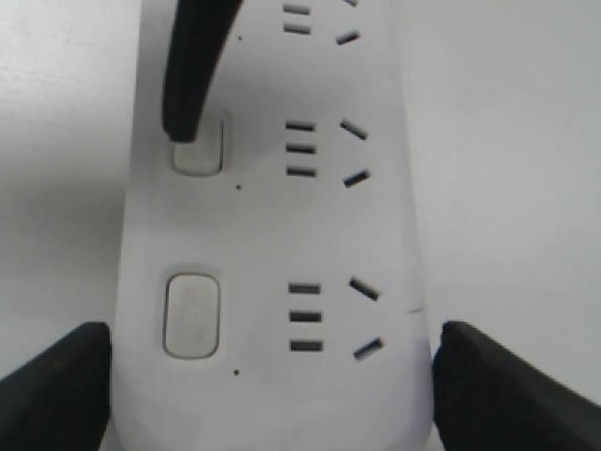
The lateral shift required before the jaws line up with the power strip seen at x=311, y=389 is 0.7 cm to the right.
